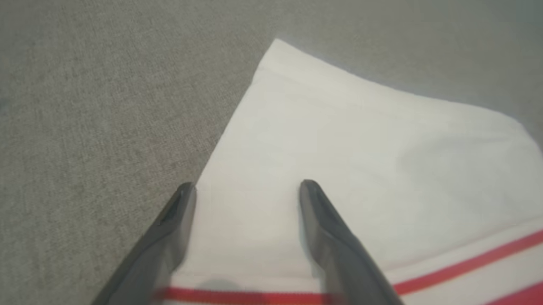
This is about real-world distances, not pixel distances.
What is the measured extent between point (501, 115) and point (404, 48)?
61 millimetres

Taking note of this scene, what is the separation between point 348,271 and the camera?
0.07 m

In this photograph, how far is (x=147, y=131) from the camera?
11.2 cm

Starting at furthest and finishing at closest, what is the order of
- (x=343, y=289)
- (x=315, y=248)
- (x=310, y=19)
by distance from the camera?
(x=310, y=19) > (x=315, y=248) > (x=343, y=289)

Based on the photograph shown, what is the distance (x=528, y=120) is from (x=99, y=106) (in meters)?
0.22

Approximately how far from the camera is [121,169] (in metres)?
0.10

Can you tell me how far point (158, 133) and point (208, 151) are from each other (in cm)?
2.5

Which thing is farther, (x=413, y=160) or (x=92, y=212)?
(x=413, y=160)

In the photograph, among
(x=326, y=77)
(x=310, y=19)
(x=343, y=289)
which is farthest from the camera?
(x=310, y=19)

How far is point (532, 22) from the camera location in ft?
0.68

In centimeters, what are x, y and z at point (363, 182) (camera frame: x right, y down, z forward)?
(3.7, 1.2, 11.0)

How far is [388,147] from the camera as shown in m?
0.12

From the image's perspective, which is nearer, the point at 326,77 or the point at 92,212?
the point at 92,212

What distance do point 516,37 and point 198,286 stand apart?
0.25 m

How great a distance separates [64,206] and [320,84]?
0.13m

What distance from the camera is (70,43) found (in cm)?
13.9

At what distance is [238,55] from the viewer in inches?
5.56

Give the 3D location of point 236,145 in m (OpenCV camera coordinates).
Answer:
(-0.016, -0.003, 0.112)

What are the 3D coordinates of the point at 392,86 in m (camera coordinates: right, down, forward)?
(0.061, -0.034, 0.141)

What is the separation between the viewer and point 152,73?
13.0 centimetres

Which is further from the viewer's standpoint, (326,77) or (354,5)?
(354,5)

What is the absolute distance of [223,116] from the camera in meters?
0.12

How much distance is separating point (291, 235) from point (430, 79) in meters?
0.12
